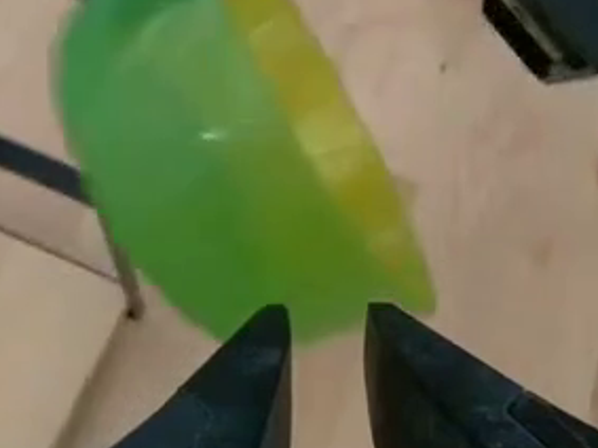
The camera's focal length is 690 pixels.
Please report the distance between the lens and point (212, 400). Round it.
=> Estimated at 0.07 m.
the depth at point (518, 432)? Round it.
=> Maybe 0.07 m.
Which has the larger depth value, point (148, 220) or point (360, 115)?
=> The more distant is point (360, 115).
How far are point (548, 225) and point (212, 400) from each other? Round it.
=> I'd say 0.43 m.
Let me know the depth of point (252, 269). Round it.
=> Depth: 0.12 m.
